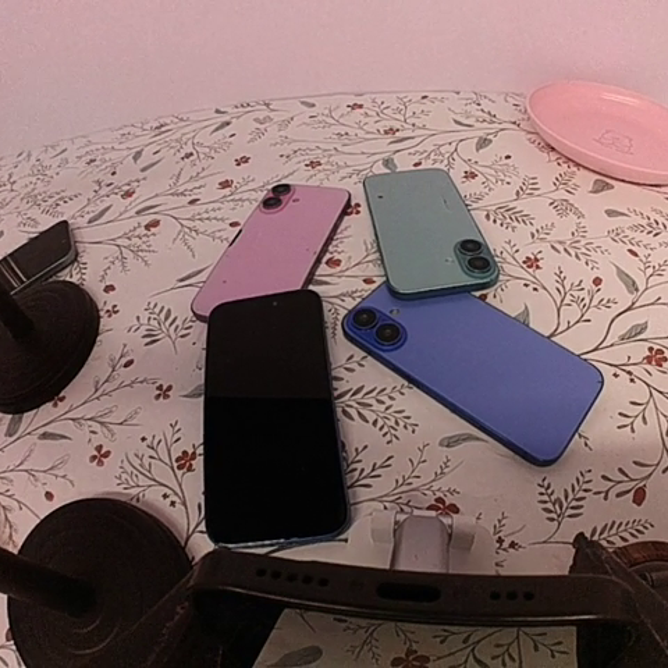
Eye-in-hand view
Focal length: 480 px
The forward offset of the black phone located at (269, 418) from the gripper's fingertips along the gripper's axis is 13 centimetres.
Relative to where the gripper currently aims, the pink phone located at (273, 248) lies 9 centimetres to the left and 0 centimetres up.
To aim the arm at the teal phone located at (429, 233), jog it 2 centimetres to the right and 1 centimetre up.
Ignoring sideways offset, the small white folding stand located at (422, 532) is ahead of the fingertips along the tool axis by 6 centimetres.
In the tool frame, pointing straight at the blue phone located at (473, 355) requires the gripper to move down.
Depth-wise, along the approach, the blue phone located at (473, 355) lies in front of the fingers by 17 centimetres.
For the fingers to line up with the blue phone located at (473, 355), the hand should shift 4 centimetres to the right.
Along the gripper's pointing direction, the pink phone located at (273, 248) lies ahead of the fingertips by 25 centimetres.
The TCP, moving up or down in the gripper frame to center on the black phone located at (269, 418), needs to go 5 centimetres down.
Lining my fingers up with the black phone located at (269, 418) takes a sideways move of 7 centimetres to the left.
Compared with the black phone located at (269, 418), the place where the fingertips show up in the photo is lower.
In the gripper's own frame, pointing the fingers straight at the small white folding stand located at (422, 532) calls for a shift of 1 centimetre to the right and 6 centimetres down.
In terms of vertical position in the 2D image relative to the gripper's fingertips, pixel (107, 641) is further down.
